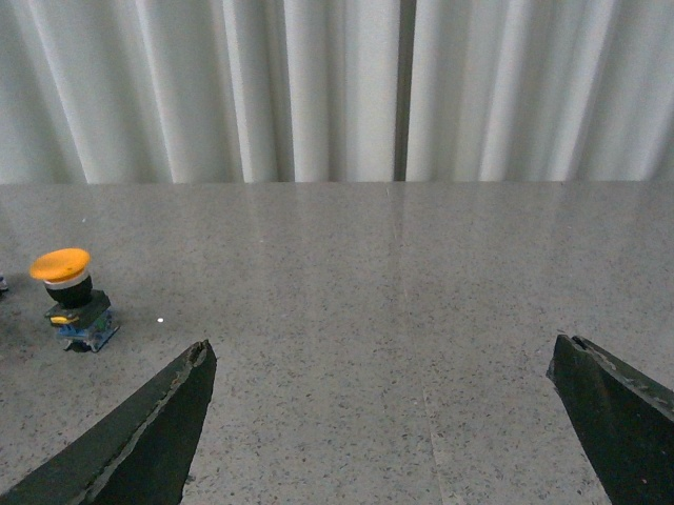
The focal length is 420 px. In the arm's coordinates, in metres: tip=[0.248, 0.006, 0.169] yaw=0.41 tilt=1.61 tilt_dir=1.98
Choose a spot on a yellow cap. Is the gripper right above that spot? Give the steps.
Yellow cap: at (59, 265)
Going straight down, the gripper lands: below the image
Offset right in the image ~ -0.214 m
Offset up in the image ~ 0.185 m
Image right, in the arm's axes = (cos(yaw), sin(yaw)) = (cos(0.41), sin(0.41)) = (0.917, 0.399)
Image up, in the arm's axes = (-sin(yaw), cos(yaw)) = (-0.399, 0.917)
Move = offset right * image right + offset up * image up = -0.214 * (0.917, 0.399) + 0.185 * (-0.399, 0.917) = (-0.270, 0.084) m
Goal = tip + move = (0.248, 0.006) + (-0.270, 0.084) = (-0.022, 0.090) m
Length of the move = sqrt((-0.270)**2 + 0.084**2) = 0.283 m
Lined up (within 0.02 m)? 0.283 >= 0.02, so no
